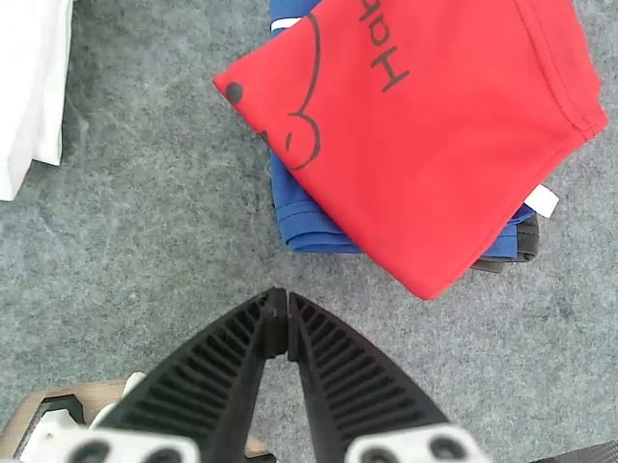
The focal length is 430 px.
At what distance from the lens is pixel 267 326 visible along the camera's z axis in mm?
119

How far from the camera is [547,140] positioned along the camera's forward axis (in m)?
0.236

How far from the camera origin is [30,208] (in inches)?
8.27

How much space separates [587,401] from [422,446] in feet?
1.020

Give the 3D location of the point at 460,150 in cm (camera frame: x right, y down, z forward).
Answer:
(7.1, -4.1, 22.1)

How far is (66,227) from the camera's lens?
0.215 meters

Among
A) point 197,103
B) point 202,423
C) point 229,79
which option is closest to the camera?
point 202,423

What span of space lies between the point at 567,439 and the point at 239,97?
31.8cm

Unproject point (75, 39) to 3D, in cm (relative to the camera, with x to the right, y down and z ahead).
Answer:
(-11.9, -9.5, 21.4)

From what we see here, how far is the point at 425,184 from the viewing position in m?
0.212

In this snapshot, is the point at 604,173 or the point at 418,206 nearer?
the point at 418,206

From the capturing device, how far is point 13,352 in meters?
0.210

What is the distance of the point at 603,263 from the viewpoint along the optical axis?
316mm

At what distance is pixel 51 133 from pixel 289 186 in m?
0.115

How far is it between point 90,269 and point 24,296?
31 millimetres

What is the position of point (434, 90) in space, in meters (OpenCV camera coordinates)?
(0.059, -0.073, 0.224)

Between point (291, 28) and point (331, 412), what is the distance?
173mm

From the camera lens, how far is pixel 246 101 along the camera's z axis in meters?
0.198

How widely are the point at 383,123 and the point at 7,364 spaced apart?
0.216m

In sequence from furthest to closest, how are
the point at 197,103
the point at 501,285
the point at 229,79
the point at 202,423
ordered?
the point at 501,285 → the point at 197,103 → the point at 229,79 → the point at 202,423

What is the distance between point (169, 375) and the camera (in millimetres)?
90

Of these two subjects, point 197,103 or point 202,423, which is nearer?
point 202,423
